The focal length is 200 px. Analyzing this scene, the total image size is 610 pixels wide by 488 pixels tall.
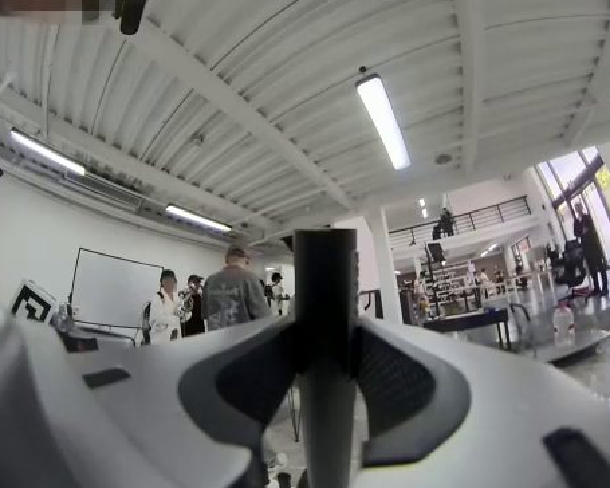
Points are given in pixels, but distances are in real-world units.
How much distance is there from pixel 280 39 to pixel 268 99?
0.563 metres

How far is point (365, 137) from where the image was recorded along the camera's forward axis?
1951 mm

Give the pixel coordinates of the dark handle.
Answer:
[326, 275]

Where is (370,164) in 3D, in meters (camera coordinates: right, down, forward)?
(0.872, -1.056, 2.433)

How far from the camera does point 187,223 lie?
4122mm

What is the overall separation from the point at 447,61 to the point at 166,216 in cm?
505.1

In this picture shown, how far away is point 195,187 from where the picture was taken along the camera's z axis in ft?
9.202

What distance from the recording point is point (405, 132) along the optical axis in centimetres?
182.5

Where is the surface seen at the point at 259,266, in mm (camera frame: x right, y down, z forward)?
(-1092, 539, 4836)

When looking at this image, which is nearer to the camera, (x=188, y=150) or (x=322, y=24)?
(x=322, y=24)

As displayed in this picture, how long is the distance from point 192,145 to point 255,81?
1151mm

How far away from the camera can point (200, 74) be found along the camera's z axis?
1126 millimetres

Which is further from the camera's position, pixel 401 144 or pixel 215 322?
pixel 401 144

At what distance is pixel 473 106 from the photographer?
1.175 m

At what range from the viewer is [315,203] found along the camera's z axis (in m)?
3.512

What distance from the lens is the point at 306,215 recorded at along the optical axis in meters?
3.891

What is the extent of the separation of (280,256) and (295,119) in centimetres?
379.8

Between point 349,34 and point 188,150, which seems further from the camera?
point 188,150
